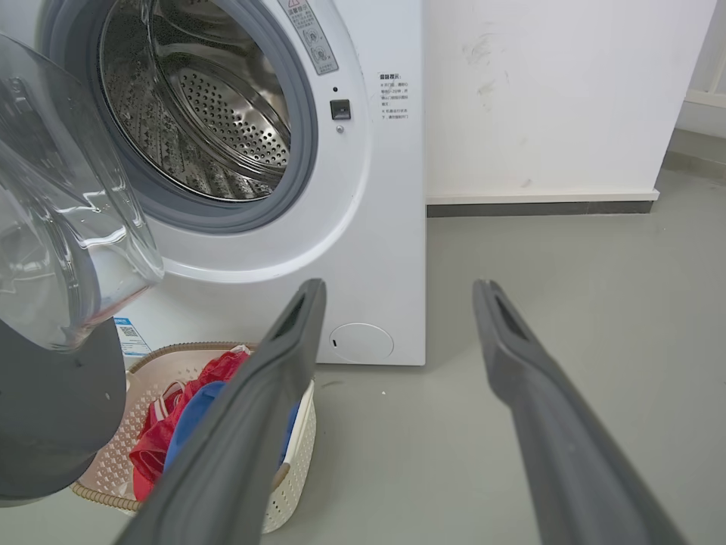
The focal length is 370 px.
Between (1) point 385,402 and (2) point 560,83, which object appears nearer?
(1) point 385,402

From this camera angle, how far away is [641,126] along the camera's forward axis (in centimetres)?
90.3

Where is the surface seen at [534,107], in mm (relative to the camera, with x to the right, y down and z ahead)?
(436, -424, 916)

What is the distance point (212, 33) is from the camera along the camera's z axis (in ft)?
2.411

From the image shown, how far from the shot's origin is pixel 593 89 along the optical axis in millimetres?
871

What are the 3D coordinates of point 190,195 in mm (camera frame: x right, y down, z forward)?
(-273, -122, 614)

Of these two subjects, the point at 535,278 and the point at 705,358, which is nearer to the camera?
the point at 705,358

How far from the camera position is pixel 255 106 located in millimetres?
814

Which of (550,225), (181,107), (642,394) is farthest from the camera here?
(550,225)

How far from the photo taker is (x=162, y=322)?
699 millimetres

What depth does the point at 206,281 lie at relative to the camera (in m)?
0.614

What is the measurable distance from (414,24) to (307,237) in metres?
0.304

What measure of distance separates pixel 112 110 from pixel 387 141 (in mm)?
416

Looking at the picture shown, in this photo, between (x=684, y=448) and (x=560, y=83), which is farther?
(x=560, y=83)

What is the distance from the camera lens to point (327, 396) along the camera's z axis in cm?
69.7

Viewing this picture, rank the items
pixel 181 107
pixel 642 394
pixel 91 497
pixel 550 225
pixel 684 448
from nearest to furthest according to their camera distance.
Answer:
pixel 91 497 < pixel 684 448 < pixel 642 394 < pixel 181 107 < pixel 550 225

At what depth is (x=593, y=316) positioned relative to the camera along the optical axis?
76.8 cm

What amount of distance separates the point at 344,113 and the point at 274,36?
10.4cm

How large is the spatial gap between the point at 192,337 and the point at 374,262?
0.394 m

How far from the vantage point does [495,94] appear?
91.3 cm

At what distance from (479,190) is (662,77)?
0.513 m

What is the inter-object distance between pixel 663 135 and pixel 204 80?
1.128 meters

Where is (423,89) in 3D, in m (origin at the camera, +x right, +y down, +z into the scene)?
(0.063, -0.192, 0.385)
